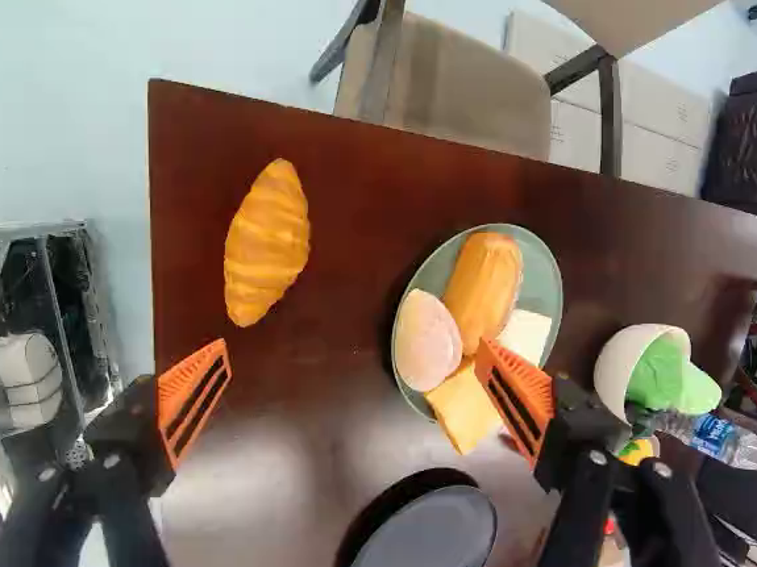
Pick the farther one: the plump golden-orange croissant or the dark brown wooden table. the dark brown wooden table
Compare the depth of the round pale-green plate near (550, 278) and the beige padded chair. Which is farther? the beige padded chair
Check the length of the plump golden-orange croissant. 12.5cm
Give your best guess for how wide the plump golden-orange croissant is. 6.6cm
